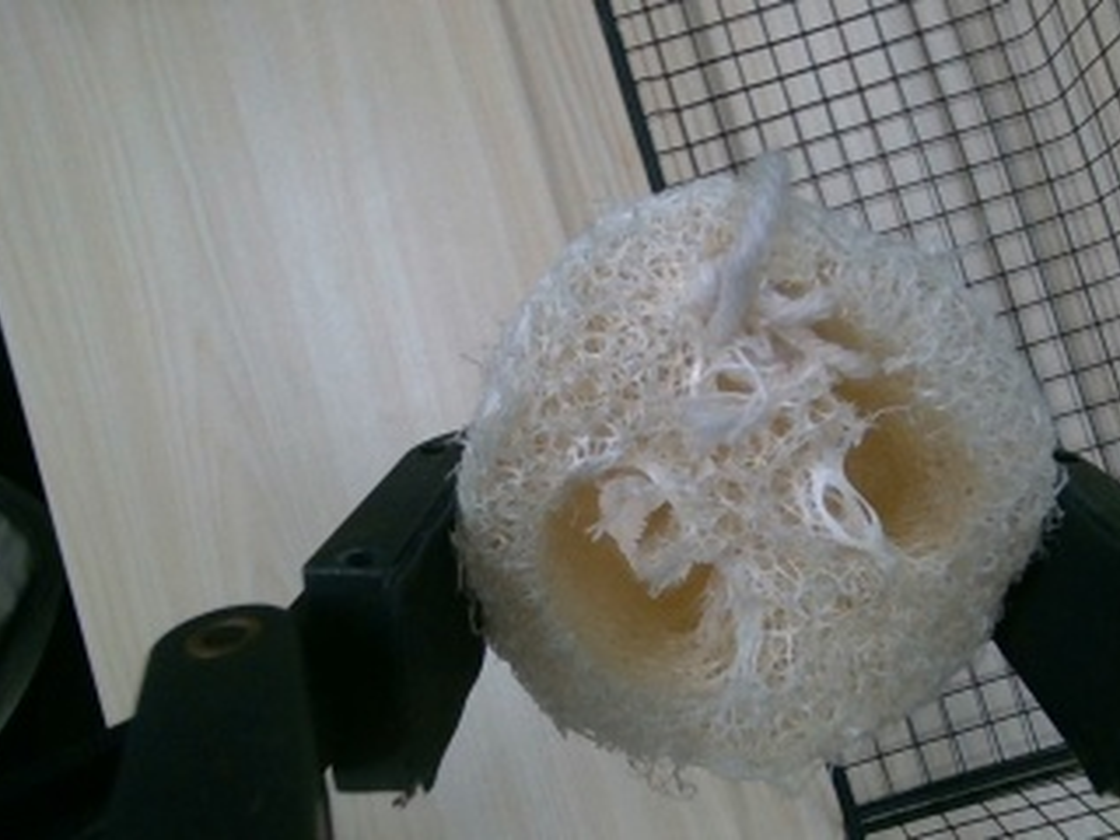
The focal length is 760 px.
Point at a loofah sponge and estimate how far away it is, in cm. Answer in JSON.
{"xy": [761, 474], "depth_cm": 6.7}
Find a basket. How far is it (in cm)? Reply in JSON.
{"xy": [1023, 131], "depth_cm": 26.4}
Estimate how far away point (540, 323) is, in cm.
6.8
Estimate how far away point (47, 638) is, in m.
0.371
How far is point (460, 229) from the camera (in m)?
0.273
